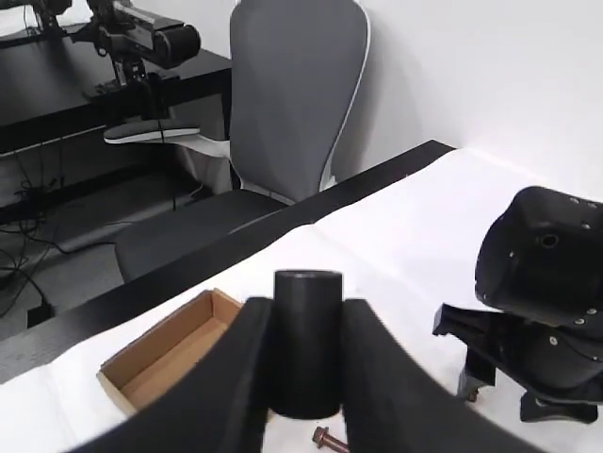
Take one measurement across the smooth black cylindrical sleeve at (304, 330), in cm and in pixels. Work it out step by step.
Real size ≈ 3.3 cm
Edges: (303, 419), (305, 270)
Apparent size = √((305 - 303)² + (419 - 270)²) = 149 px
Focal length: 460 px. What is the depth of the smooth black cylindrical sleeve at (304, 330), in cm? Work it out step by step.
Depth = focal length × real size / apparent size = 460 × 3.3 / 149 = 10.2 cm
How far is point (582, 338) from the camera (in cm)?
28.9
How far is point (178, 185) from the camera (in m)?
2.247
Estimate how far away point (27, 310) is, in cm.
156.2
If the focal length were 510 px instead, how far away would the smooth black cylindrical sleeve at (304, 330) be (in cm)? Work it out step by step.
Depth = focal length × real size / apparent size = 510 × 3.3 / 149 = 11.3 cm
